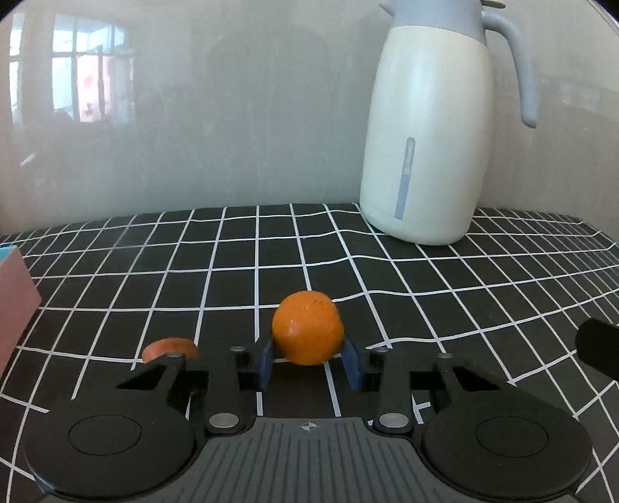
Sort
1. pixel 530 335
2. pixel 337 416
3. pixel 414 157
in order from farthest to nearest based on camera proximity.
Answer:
1. pixel 414 157
2. pixel 530 335
3. pixel 337 416

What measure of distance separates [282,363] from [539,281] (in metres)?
0.257

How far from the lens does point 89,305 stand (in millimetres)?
174

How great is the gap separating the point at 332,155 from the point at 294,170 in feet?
0.153

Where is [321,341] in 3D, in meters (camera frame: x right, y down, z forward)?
(0.005, 0.032, 0.124)

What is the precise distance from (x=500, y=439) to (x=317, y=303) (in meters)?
0.096

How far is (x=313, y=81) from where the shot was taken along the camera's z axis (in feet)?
0.878

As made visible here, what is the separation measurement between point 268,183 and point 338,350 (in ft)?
0.802

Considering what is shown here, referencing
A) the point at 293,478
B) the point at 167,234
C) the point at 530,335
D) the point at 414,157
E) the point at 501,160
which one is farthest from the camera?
the point at 501,160

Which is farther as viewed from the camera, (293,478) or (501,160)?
(501,160)

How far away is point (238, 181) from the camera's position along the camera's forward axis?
0.319m

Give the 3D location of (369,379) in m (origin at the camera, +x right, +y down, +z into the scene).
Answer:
(0.021, 0.039, 0.096)

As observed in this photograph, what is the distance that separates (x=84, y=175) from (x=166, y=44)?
0.196 m

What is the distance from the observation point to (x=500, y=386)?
2.64 inches

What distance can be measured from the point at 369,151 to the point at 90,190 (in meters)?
0.348

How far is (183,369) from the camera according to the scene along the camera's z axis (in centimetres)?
8.5

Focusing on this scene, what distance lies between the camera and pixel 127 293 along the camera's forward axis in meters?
0.189

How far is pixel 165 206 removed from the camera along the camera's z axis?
12.57 inches

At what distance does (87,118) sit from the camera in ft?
0.793

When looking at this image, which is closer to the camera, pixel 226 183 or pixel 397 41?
pixel 397 41

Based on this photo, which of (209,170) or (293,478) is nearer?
(293,478)

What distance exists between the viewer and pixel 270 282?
8.28 inches

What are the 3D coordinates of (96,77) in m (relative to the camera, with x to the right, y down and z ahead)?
(-0.257, -0.228, 0.217)
